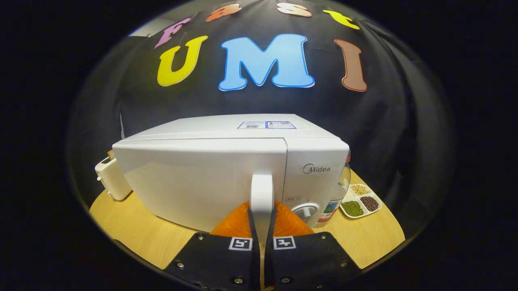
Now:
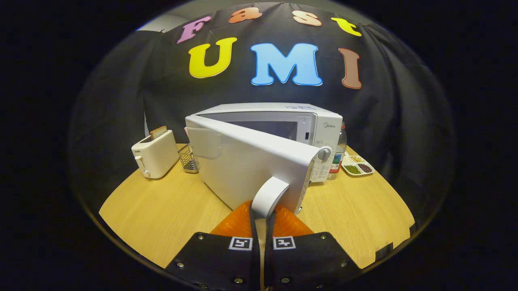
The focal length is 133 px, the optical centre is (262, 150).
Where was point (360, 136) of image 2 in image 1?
[364, 153]
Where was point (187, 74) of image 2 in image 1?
[156, 82]
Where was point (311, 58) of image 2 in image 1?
[297, 51]
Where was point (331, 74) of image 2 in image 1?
[326, 72]
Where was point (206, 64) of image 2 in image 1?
[173, 69]
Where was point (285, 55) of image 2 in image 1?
[263, 49]
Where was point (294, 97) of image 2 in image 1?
[275, 106]
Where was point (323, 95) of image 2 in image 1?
[317, 102]
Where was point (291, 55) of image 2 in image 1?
[270, 49]
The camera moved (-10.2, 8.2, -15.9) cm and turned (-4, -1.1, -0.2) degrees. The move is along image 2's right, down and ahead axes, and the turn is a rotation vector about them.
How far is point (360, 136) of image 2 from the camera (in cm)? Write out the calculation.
Match in image 1: (364, 153)
Lens distortion: too large to triangulate
Depth ≈ 62.3 cm
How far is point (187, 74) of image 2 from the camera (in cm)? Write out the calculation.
Match in image 1: (156, 82)
Lens distortion: too large to triangulate
Depth ≈ 56.6 cm
